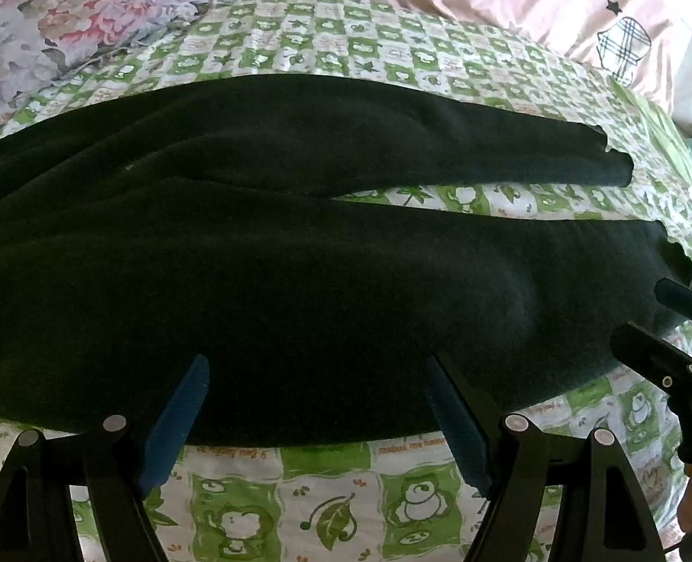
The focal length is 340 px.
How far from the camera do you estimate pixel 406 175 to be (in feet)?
0.75

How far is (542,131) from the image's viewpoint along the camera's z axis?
283 mm

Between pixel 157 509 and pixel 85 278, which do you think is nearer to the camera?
pixel 157 509

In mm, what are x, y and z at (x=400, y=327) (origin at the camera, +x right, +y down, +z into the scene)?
(26, 22, 159)

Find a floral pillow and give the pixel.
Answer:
(50, 19)

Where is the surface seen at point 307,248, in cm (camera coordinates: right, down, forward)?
(-2.0, -1.7, 17.0)

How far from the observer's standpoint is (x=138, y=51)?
0.918ft

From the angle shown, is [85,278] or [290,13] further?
[290,13]

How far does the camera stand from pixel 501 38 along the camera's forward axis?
1.377 feet

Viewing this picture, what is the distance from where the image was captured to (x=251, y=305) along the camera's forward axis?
0.489ft

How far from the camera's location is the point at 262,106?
0.23 m

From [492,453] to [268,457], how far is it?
0.10m

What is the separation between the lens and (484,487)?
0.07m

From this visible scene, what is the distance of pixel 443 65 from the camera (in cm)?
35.5

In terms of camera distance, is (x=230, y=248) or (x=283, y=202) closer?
(x=230, y=248)

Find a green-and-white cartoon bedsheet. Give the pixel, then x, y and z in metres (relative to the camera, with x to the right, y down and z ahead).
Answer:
[323,514], at (-0.007, 0.100, 0.118)

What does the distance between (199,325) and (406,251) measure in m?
0.11

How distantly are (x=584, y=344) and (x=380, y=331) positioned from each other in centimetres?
13.8

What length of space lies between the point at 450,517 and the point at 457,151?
25.1 cm
